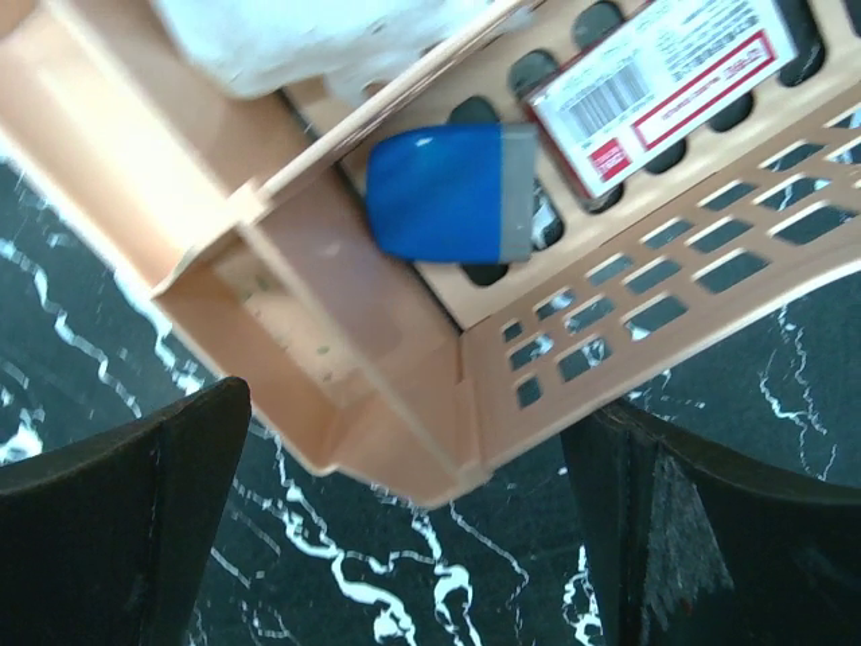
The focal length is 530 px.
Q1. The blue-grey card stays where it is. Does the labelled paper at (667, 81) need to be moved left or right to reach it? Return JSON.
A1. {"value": "left"}

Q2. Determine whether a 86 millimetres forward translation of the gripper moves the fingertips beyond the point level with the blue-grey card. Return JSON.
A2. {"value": true}

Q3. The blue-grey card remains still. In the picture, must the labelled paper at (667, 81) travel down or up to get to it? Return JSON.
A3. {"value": "down"}

